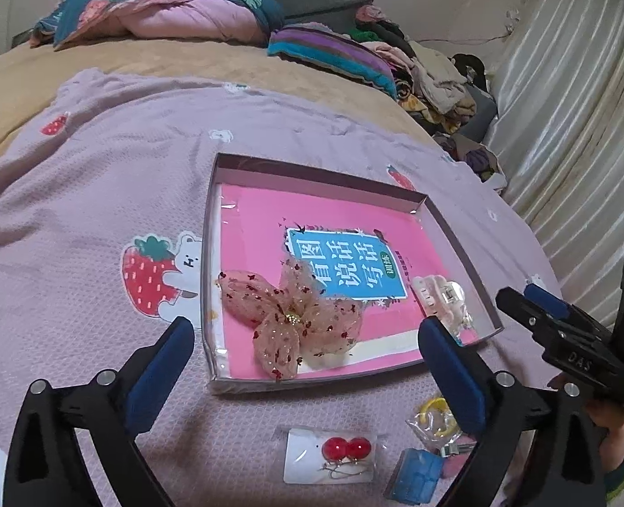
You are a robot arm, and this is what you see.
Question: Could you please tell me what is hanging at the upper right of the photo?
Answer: It is a pale, shiny curtain hanging in folds.

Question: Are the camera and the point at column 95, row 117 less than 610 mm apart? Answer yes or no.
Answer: yes

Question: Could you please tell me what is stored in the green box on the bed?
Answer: The box on the bed is actually grey with a pink inside, and it holds a sheer bow and a small packaged item.

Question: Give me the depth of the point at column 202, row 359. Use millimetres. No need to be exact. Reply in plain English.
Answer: The depth of the point at column 202, row 359 is 170 mm.

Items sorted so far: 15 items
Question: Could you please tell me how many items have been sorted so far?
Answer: 15 items have been sorted so far.

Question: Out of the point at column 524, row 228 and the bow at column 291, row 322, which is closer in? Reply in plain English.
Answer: Between the point at column 524, row 228 and the bow at column 291, row 322, the one more in the foreground is the bow at column 291, row 322.

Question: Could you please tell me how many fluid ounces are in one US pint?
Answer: There are 16 US fluid ounces in one US pint.

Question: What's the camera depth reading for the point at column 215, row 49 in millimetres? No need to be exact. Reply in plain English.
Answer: The depth at the point at column 215, row 49 is 732 mm.

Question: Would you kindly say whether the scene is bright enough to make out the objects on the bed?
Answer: Yes, the lighting is soft but bright enough to make out the objects on the bed.

